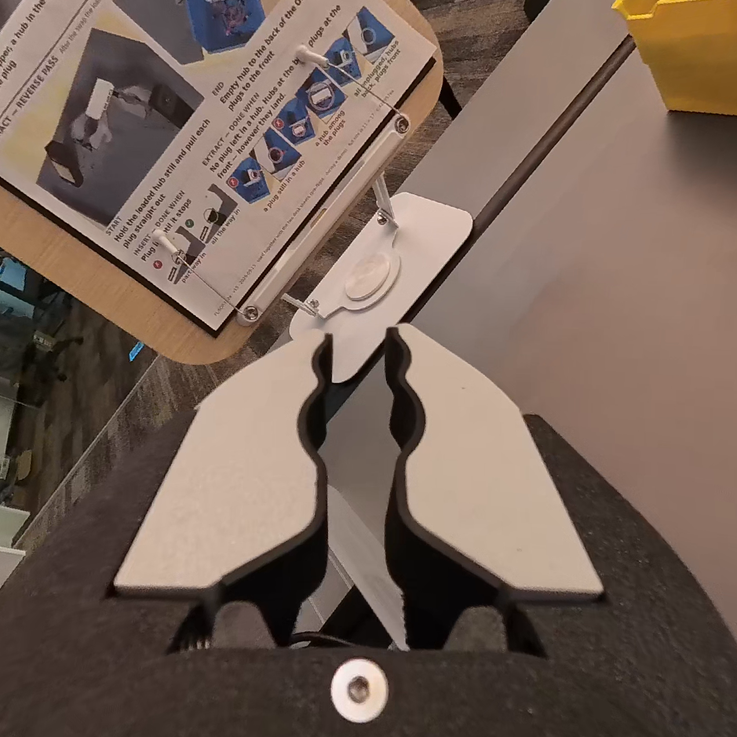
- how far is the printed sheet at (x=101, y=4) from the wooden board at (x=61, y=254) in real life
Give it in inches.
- 7 inches
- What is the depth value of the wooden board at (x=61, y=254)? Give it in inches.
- 14 inches
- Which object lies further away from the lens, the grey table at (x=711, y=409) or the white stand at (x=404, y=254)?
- the white stand
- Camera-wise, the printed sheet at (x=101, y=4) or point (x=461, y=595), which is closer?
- point (x=461, y=595)
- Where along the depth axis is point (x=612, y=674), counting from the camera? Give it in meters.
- 0.06 meters
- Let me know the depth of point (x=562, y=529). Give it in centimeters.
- 7 centimeters
